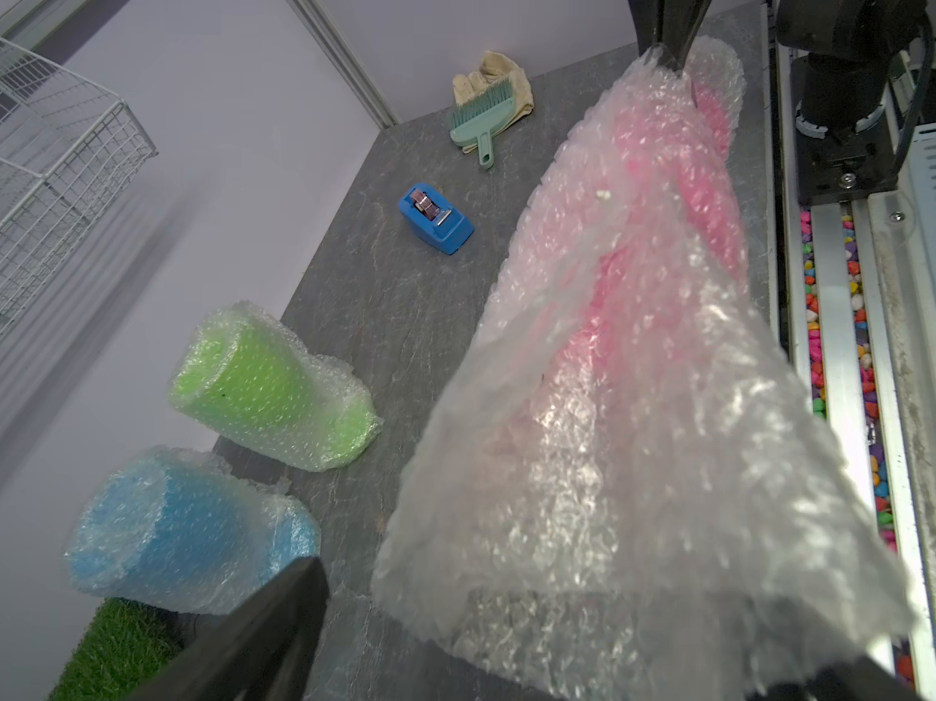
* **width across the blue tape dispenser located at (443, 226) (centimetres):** 5.9
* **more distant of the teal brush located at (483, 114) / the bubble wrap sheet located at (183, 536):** teal brush
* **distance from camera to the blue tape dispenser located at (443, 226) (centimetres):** 53.9
